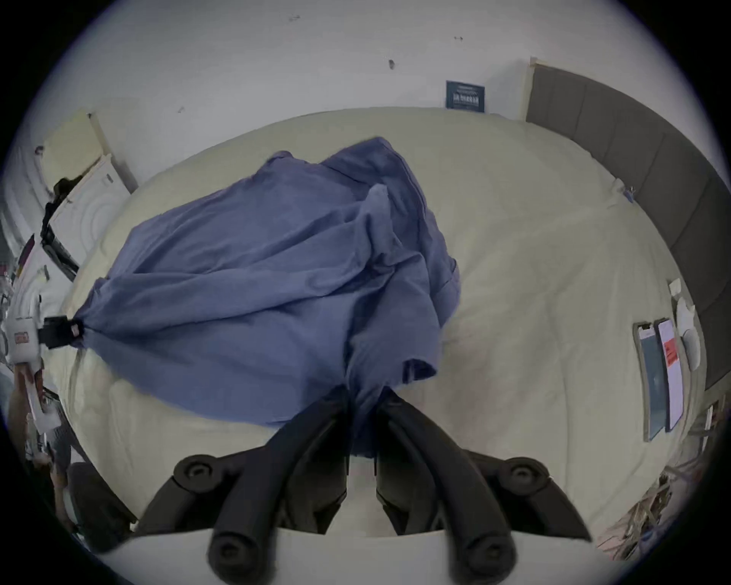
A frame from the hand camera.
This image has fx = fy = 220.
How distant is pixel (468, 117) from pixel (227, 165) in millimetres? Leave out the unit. 744
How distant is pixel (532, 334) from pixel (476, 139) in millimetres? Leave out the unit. 442
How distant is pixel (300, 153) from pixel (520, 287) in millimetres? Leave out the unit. 422
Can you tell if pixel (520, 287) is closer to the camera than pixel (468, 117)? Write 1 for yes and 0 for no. 1
